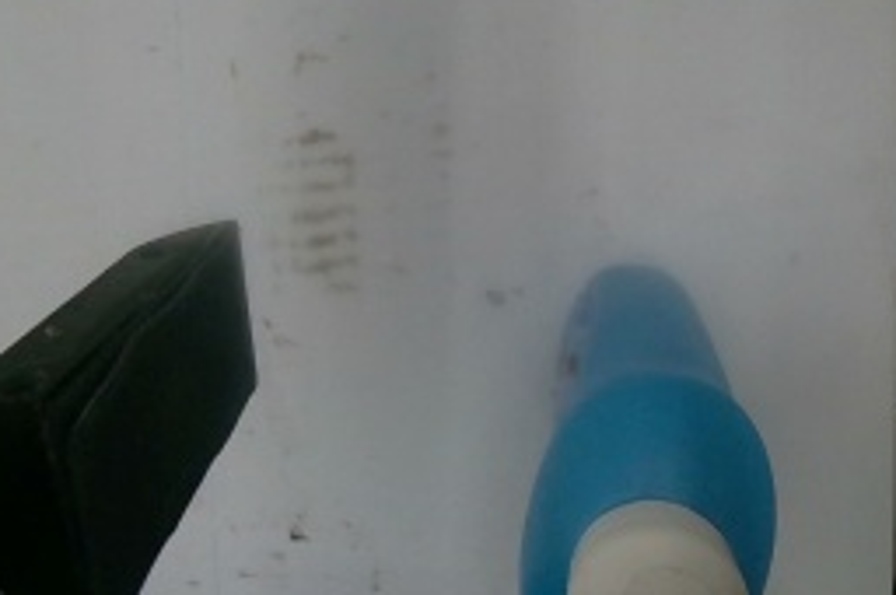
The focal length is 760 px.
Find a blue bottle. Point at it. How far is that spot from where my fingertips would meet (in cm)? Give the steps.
Where the fingertips would meet: pixel (566, 253), depth ≈ 11.4 cm
Blue bottle: pixel (645, 544), depth ≈ 13.3 cm
Forward = object depth - fingertip depth = 13.3 - 11.4 = 1.9 cm
Right of the fingertips ≈ 1.6 cm
Down from the fingertips ≈ 5.2 cm
Straight-line distance = sqrt(forward^2 + right^2 + down^2) = sqrt(1.9^2 + 1.6^2 + 5.2^2) = 5.8 cm
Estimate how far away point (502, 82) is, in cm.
31.8
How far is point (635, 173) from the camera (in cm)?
31.5
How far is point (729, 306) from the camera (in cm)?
31.4
